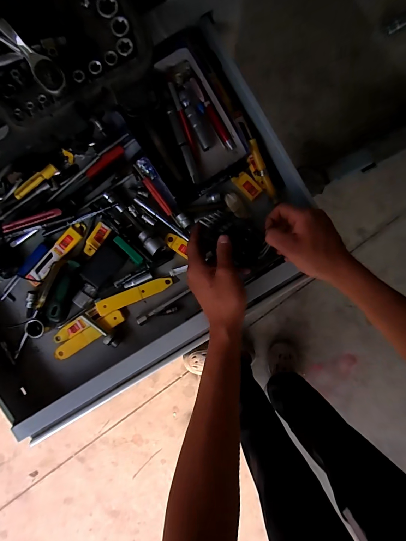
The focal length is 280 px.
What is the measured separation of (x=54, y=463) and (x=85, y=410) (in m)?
0.991

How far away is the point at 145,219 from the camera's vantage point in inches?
18.23

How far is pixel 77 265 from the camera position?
0.458m

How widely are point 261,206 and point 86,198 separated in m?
0.288

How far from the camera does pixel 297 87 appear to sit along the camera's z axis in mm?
1044

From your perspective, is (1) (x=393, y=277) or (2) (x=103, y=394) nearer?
(2) (x=103, y=394)

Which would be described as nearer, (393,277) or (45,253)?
(45,253)

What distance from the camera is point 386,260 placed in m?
1.130

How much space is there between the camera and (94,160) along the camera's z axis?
0.455 m

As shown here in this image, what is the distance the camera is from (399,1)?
3.421ft

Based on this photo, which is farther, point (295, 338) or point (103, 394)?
point (295, 338)

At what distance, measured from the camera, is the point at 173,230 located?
1.538 feet

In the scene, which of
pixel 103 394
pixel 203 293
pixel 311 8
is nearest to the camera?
pixel 203 293

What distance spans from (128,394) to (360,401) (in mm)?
982

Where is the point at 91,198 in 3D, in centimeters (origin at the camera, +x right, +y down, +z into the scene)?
(-18.4, -11.9, 46.3)

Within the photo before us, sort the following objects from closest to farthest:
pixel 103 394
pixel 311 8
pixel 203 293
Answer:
1. pixel 203 293
2. pixel 103 394
3. pixel 311 8

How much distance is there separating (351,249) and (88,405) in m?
1.096

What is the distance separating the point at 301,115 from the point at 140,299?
992mm

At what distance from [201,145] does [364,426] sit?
1.342 meters

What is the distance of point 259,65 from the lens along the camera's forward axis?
3.430ft

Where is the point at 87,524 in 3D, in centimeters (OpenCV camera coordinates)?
(-48.0, 105.1, 116.2)

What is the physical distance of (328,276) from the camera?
346 millimetres

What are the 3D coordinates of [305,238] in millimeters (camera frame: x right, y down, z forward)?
(127, -39, 348)
